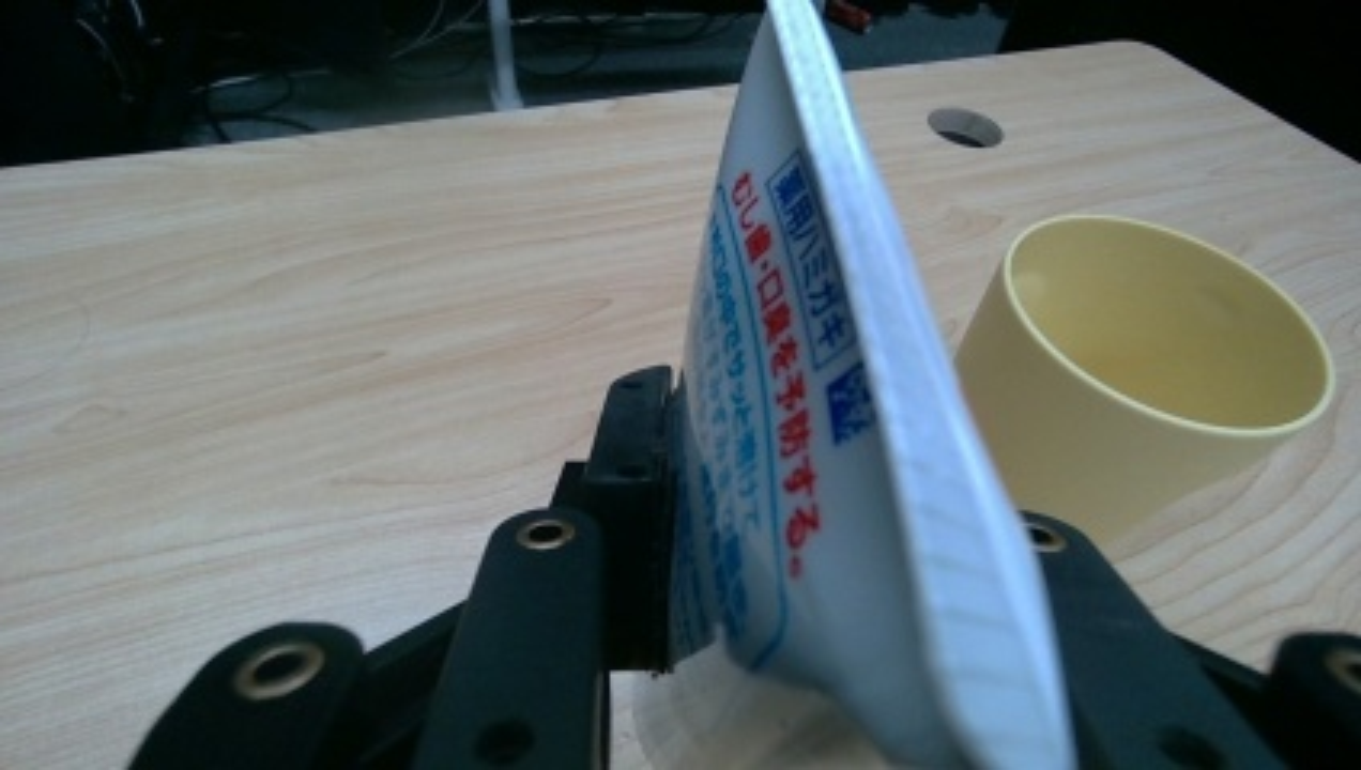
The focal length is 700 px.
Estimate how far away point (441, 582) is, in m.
0.226
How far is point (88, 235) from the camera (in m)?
0.314
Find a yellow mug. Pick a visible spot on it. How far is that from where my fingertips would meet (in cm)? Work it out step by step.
Where the fingertips would meet: pixel (740, 431), depth ≈ 11.4 cm
Yellow mug: pixel (1147, 364), depth ≈ 23.6 cm
Forward = object depth - fingertip depth = 23.6 - 11.4 = 12.2 cm
Right of the fingertips ≈ 15.0 cm
Down from the fingertips ≈ -1.5 cm
Distance = sqrt(forward^2 + right^2 + down^2) = sqrt(12.2^2 + 15.0^2 + (-1.5)^2) = 19.4 cm
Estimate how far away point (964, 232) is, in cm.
37.8
